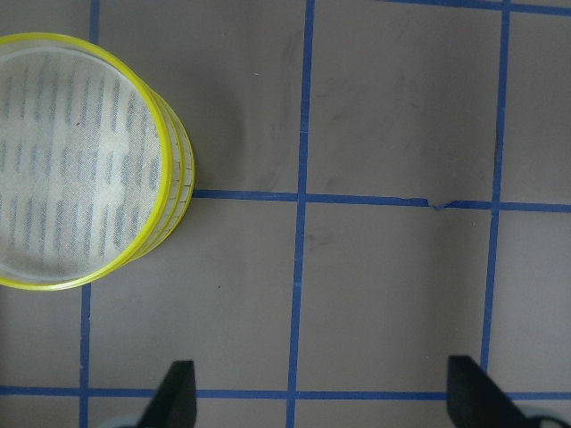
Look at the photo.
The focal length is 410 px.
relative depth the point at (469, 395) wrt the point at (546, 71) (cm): -37
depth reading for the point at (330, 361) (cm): 50
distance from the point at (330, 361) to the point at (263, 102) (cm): 32
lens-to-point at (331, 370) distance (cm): 50
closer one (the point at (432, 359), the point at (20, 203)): point at (20, 203)
